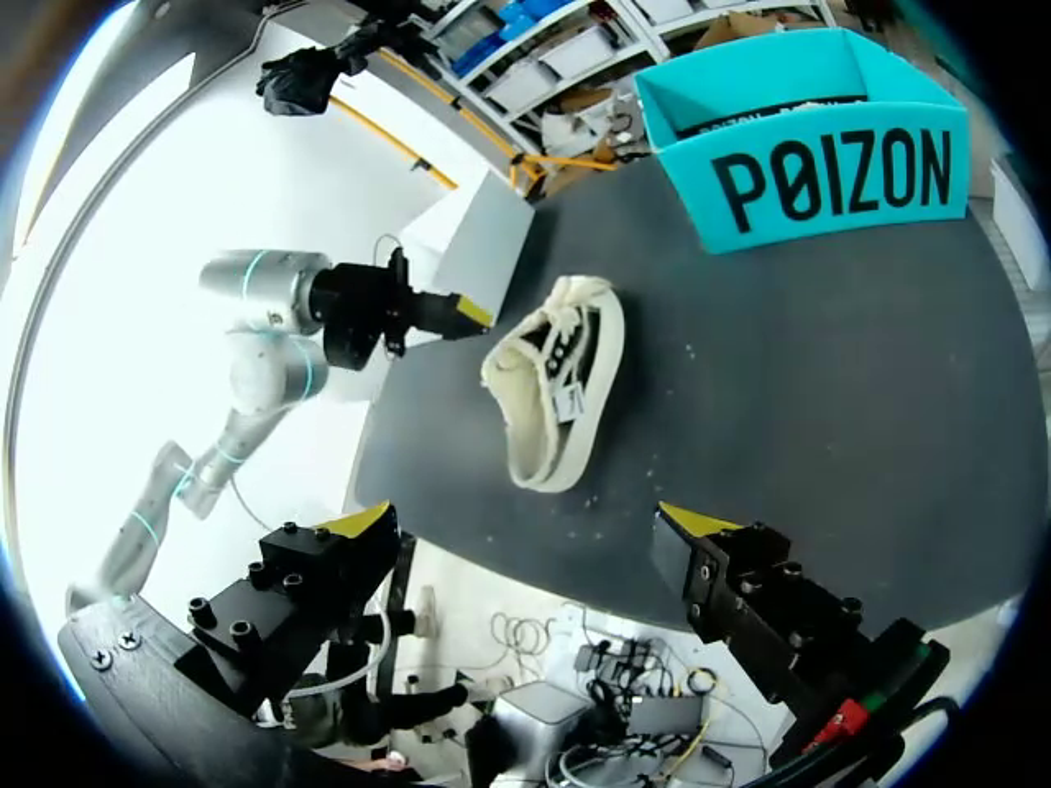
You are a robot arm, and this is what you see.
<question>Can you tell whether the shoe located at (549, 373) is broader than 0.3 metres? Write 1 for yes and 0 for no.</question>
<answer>0</answer>
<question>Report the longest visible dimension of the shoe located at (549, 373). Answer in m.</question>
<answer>About 0.238 metres.</answer>
